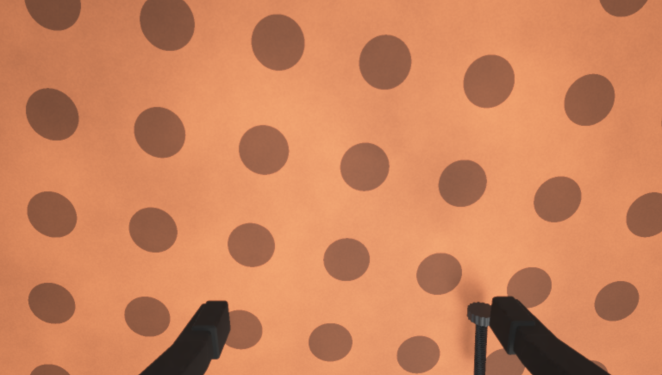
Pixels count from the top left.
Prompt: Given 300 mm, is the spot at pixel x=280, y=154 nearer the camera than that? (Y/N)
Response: Y

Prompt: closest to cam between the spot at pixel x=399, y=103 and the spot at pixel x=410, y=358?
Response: The spot at pixel x=399, y=103 is nearer the lens.

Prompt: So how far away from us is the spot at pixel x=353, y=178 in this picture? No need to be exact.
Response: That's 145 mm.

